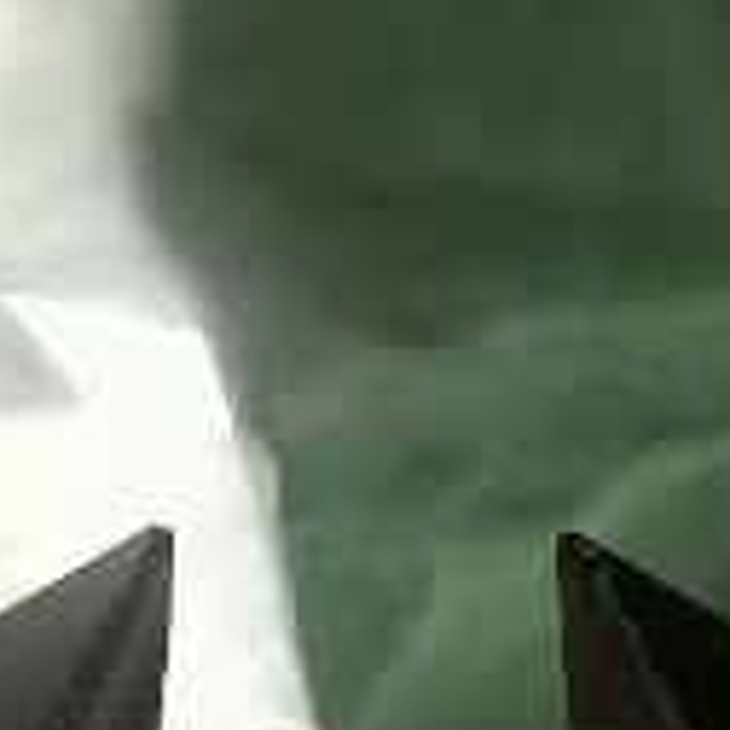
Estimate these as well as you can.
The depth of the spot at pixel (564,130) is 0.18 m.
Between the spot at pixel (20,130) and the spot at pixel (159,414), the greater distance from the camera belongs to the spot at pixel (159,414).
As the crow flies, the spot at pixel (344,286) to the spot at pixel (159,414) is 0.03 m.
The spot at pixel (20,130) lies at a distance from the spot at pixel (564,130) of about 0.07 m.
The camera depth at the spot at pixel (246,286) is 0.17 m.
The depth of the spot at pixel (344,286) is 0.18 m.
